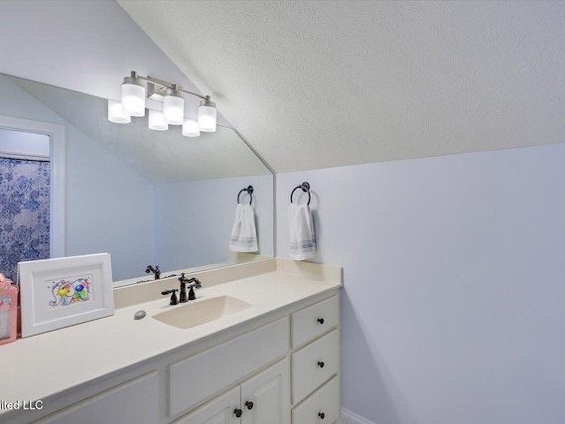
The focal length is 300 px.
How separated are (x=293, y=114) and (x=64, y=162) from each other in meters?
1.08

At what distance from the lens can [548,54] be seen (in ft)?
3.21

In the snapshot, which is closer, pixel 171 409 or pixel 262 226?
pixel 171 409

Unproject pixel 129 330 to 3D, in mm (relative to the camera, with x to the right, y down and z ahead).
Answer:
(-587, 453, 1149)

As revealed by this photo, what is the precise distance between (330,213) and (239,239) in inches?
24.2

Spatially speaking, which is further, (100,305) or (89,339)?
(100,305)

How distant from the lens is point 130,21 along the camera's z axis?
1.46 m

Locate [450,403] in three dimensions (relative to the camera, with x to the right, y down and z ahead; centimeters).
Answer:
(79, 90, 145)

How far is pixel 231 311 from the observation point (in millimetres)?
1583

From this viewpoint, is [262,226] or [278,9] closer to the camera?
[278,9]

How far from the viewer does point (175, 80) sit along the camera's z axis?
5.36ft

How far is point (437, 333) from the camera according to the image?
1.49 m

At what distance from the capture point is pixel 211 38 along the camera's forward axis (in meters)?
1.36

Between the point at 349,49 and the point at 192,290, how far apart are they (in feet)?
4.32

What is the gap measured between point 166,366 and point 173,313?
429 mm

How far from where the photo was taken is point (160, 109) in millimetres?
1612

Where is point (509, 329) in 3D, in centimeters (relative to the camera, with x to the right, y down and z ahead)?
(96, 49, 130)

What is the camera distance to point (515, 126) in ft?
3.96

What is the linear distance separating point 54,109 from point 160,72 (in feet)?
1.78

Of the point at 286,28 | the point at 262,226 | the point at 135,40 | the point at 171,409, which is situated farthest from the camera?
the point at 262,226

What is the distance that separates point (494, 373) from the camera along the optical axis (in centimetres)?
134

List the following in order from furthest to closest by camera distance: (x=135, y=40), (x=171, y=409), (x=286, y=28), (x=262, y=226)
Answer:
(x=262, y=226), (x=135, y=40), (x=286, y=28), (x=171, y=409)

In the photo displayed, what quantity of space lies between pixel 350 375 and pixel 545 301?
1.04 m
